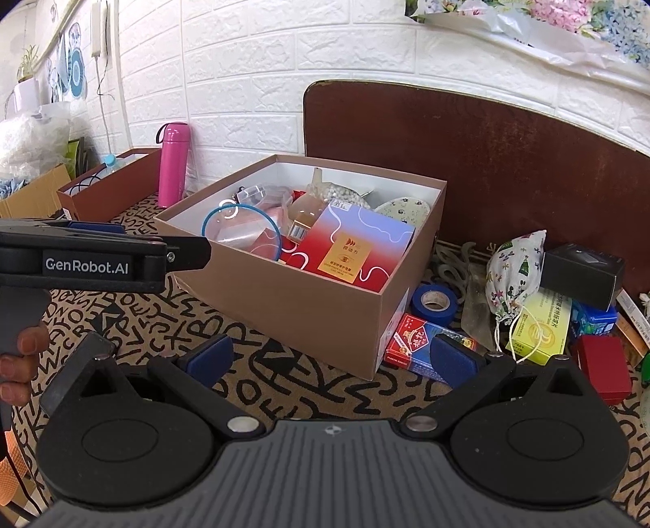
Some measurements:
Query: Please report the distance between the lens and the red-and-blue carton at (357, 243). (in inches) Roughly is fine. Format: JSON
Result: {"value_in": 12}
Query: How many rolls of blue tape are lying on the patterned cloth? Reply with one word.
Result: One
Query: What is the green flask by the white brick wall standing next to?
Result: The flask by the wall is pink, not green, and it stands next to a reddish-brown open box.
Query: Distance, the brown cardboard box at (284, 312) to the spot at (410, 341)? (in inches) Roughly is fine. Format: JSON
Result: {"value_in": 5}
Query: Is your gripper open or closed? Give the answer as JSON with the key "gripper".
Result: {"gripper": "open"}
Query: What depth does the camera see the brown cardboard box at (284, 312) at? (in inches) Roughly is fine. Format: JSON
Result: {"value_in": 11}
